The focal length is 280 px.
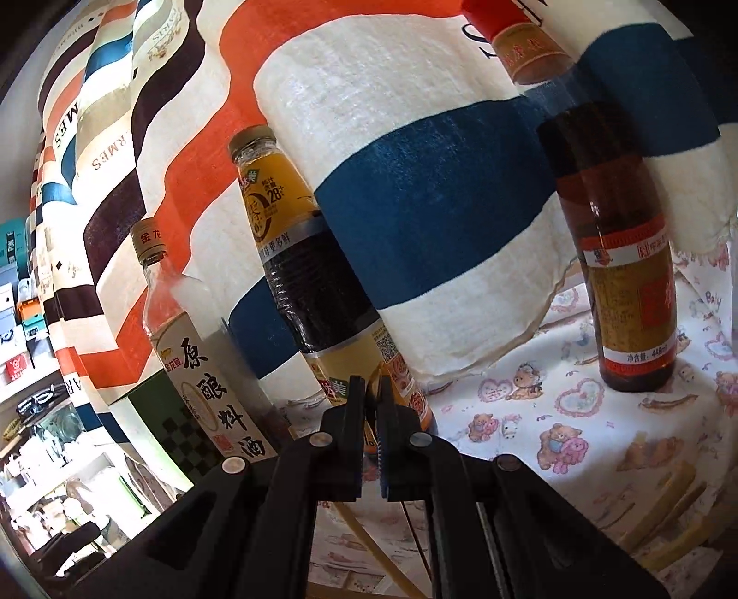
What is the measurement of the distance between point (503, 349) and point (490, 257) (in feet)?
0.14

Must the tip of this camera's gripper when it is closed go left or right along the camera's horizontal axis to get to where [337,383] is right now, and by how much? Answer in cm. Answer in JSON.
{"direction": "left", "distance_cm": 1.9}

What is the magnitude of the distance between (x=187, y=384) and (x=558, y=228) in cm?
28.1

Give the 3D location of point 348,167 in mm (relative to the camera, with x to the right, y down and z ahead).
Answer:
(-9, -59, 106)

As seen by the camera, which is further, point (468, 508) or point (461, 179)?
point (461, 179)

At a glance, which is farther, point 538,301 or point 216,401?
point 216,401

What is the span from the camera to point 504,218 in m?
0.11

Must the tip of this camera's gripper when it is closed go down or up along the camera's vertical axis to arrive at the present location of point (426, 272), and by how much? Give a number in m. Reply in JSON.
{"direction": "up", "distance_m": 0.052}

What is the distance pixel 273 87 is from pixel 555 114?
143 mm

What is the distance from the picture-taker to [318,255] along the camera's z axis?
0.15m

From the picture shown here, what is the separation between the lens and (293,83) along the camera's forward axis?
0.317ft

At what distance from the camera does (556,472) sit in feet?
0.34

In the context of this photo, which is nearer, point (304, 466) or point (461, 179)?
point (304, 466)

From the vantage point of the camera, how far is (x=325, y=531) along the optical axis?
0.18 m

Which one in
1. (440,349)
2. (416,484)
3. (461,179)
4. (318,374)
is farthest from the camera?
(318,374)

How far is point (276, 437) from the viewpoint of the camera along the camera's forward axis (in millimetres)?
210

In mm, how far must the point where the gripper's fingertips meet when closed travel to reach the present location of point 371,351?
30

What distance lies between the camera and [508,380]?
197 millimetres

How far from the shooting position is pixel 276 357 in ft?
0.77

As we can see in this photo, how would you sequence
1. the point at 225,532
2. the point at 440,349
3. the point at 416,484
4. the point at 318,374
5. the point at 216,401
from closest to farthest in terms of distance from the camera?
the point at 225,532, the point at 416,484, the point at 440,349, the point at 318,374, the point at 216,401

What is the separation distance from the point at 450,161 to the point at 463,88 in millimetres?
50

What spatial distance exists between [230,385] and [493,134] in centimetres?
23.3

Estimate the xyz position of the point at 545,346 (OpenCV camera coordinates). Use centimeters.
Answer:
(13.8, 2.8, 19.0)

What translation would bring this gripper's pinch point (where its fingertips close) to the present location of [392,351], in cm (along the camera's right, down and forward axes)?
(1.2, -1.3, 3.5)

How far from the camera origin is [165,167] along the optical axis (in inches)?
7.17

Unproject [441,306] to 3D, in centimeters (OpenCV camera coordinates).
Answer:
(3.0, -0.2, 11.7)

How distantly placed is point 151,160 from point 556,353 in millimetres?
400
